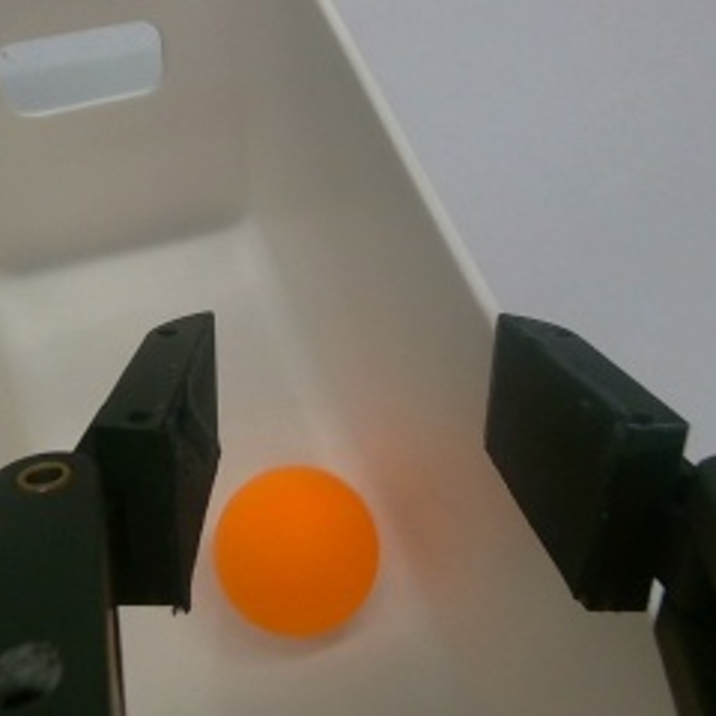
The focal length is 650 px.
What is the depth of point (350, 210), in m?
0.15
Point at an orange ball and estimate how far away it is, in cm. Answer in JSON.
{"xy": [296, 550], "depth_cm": 17.2}
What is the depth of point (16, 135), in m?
0.17
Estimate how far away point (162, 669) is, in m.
0.17
